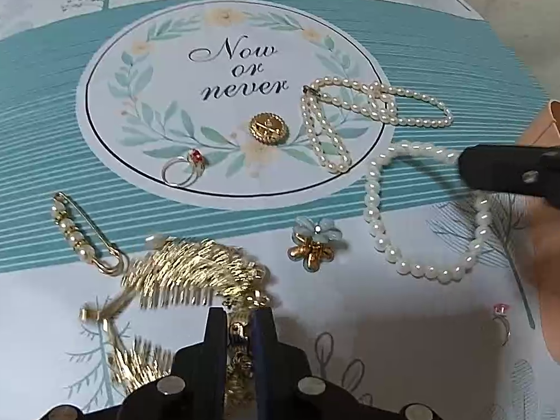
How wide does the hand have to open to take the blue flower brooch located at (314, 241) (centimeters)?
about 2 centimeters
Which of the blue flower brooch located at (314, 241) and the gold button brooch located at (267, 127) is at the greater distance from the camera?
the gold button brooch
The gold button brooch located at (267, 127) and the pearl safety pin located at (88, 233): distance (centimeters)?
about 10 centimeters
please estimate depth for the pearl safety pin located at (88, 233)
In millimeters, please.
about 151 millimeters
